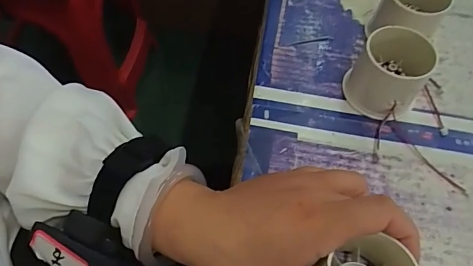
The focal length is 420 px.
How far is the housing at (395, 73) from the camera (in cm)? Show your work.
Edge pixels: (414, 31), (363, 115)
True size ≈ 7.6 cm
Apparent size = sqrt((414 - 363)^2 + (115 - 31)^2) = 98 px
Distance from the camera = focal length * true size / apparent size = 420 * 7.6 / 98 = 32.6 cm
